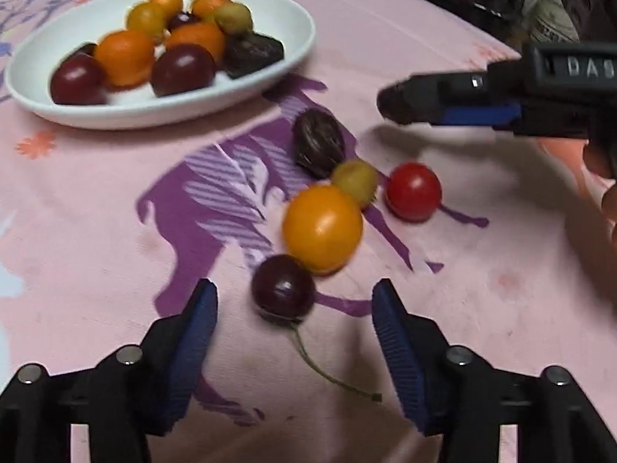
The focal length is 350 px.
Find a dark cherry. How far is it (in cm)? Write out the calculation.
Pixel: (282, 289)
Endpoints: (256, 268), (308, 313)
Apparent size = √((308 - 256)² + (313 - 268)²) = 69 px
Real size ≈ 2.5 cm
Distance from the camera = focal length · real size / apparent size = 350 · 2.5 / 69 = 12.7 cm
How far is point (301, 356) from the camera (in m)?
0.130
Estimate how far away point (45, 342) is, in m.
0.115
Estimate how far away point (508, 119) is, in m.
0.175
